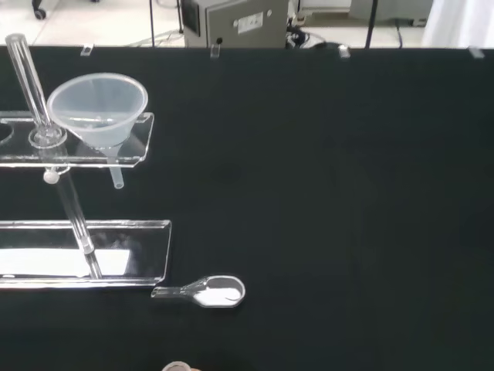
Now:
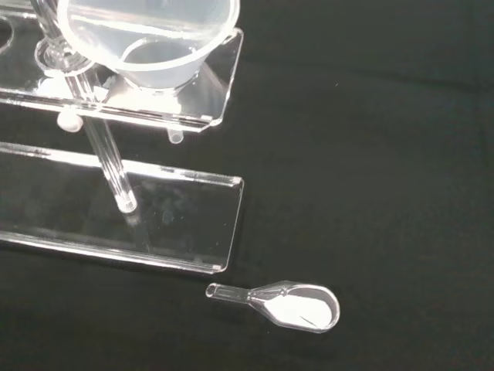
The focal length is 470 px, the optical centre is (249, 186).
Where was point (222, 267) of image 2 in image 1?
[161, 278]
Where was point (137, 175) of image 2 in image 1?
[92, 228]
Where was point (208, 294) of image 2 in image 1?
[152, 295]
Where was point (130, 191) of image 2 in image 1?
[88, 237]
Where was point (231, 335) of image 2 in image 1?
[172, 319]
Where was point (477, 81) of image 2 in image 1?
[326, 139]
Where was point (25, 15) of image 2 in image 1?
[19, 120]
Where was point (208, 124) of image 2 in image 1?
[138, 160]
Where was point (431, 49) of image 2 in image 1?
[294, 123]
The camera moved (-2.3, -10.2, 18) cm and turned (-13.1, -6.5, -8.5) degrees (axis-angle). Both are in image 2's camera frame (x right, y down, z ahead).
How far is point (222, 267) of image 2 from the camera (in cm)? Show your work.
Same point in image 1: (161, 278)
Lens distortion: small
With the camera's turn undone = (161, 278) rotated by (13.1, 6.5, 8.5) degrees = (212, 159)
Parallax in y = 159 - 267 = -108 px
Pixels from centre = 159 - 186 = -27 px
Depth = (focal length * move down - pixels from centre * move ahead) / parallax = (470 * (-10.2) - (-27) * 18) / (-108) = (-4794 - (-486)) / (-108) = -4308 / (-108) = 39.9 cm
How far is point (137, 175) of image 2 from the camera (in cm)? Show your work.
Same point in image 1: (92, 228)
Lens distortion: small
With the camera's turn undone = (92, 228) rotated by (13.1, 6.5, 8.5) degrees = (152, 101)
Parallax in y = 101 - 175 = -74 px
Pixels from centre = 101 - 186 = -85 px
Depth = (focal length * move down - pixels from centre * move ahead) / parallax = (470 * (-10.2) - (-85) * 18) / (-74) = (-4794 - (-1530)) / (-74) = -3264 / (-74) = 44.1 cm
